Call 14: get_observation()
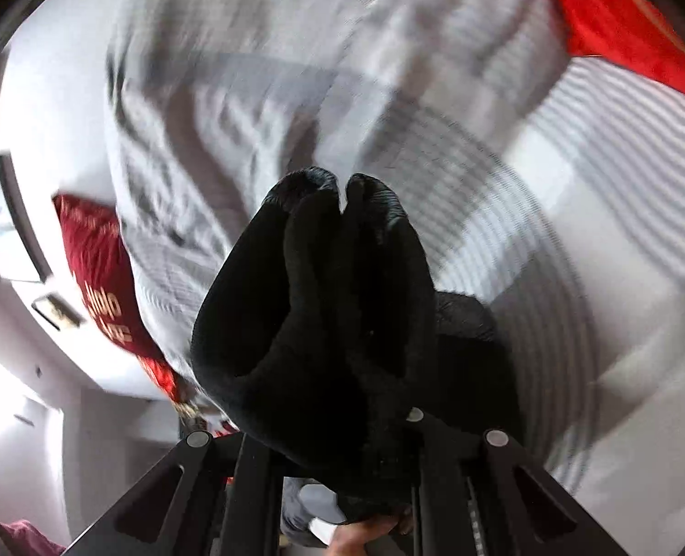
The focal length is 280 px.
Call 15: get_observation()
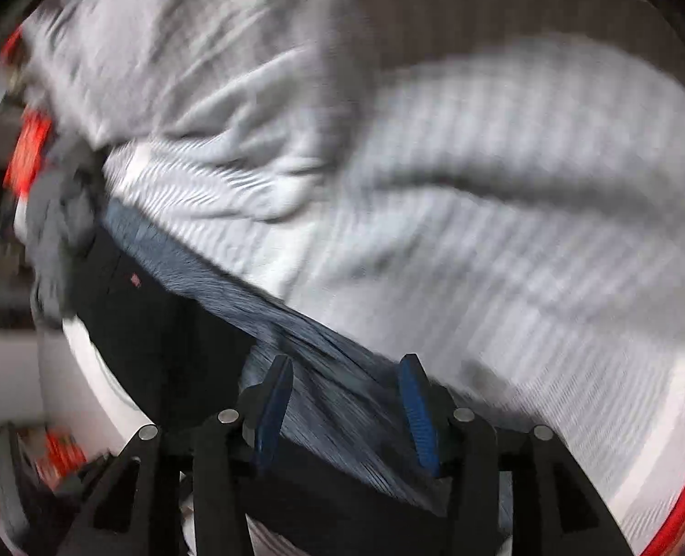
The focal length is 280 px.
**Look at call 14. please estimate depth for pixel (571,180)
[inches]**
6.4 inches.

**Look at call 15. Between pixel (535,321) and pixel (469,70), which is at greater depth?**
Pixel (535,321).

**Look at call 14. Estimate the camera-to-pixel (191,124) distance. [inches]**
10.4 inches.

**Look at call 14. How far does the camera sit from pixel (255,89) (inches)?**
9.4 inches.

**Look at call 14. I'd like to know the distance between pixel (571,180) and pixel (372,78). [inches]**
7.6 inches.

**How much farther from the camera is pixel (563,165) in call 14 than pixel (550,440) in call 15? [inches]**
4.6 inches.

